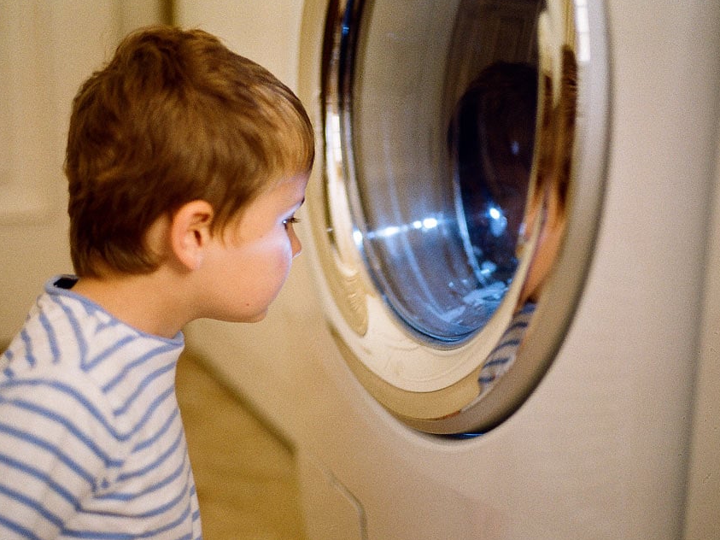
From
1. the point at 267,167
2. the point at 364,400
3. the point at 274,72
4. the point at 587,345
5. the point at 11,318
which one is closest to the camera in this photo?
the point at 587,345

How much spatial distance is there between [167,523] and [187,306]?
0.19m

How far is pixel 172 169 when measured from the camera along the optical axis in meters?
0.59

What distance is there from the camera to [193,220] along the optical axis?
23.8 inches

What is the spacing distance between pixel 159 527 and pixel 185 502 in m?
0.04

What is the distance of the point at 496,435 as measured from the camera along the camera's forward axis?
59 centimetres

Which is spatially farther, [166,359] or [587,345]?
[166,359]

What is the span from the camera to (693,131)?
44 cm

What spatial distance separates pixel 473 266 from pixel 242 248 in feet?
0.91

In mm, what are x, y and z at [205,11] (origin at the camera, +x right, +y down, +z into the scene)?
(-322, -539, 1545)

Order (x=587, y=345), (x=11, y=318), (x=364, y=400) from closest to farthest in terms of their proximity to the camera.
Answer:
(x=587, y=345), (x=364, y=400), (x=11, y=318)

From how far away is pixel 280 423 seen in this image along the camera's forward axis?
57.7 inches

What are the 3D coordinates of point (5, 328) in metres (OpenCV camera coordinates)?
(-0.90, 0.15, 1.90)

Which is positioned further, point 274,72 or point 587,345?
point 274,72

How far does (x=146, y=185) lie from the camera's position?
0.59 meters

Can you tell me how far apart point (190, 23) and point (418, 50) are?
103 centimetres

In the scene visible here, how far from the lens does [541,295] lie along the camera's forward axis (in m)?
0.51

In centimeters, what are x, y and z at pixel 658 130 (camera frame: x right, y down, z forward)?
(18, -9, 45)

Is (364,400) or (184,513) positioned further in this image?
(364,400)

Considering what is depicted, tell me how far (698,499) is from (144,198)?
458 mm

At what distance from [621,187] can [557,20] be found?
12cm

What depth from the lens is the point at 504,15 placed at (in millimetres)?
730

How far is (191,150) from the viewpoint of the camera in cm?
59
